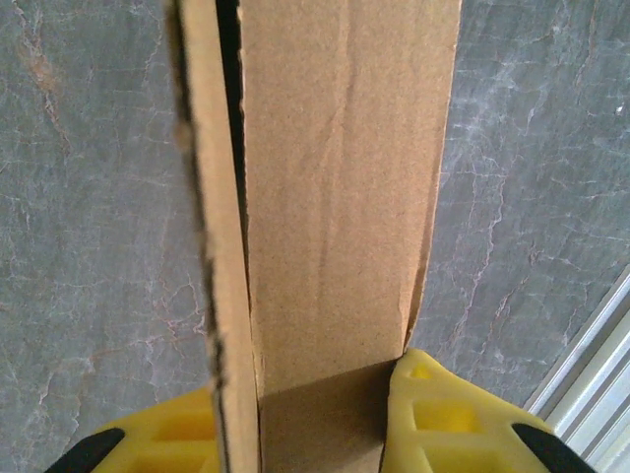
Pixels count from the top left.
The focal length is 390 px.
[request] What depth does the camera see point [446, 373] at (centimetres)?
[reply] The camera is 8.0 centimetres from point [446, 373].
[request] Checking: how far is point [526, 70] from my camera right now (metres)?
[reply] The depth is 0.210 metres.
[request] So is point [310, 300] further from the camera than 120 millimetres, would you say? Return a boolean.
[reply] False
